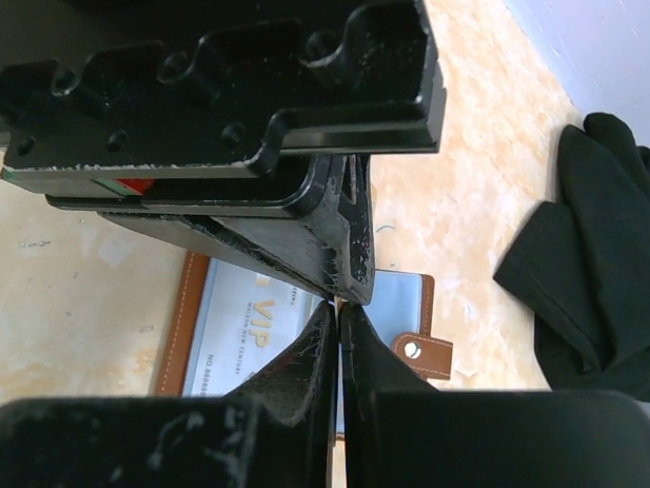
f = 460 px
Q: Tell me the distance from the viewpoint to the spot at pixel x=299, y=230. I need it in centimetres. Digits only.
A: 7.6
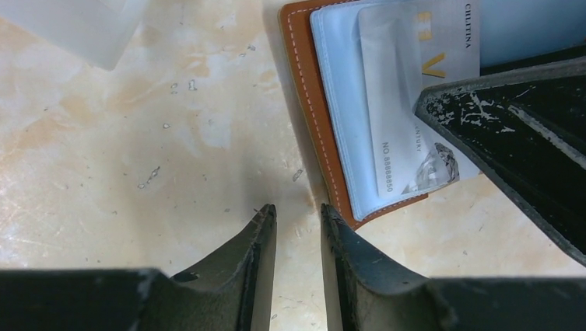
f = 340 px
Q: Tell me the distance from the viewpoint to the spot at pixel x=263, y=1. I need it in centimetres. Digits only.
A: 13.6
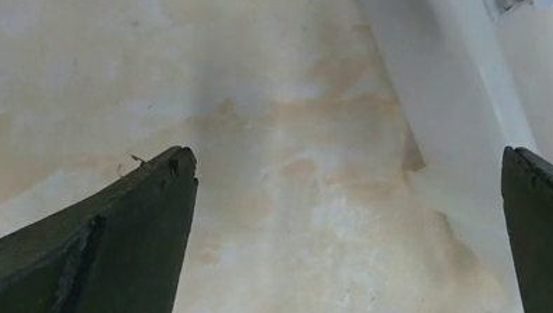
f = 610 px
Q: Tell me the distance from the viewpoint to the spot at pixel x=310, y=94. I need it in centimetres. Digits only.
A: 22.5
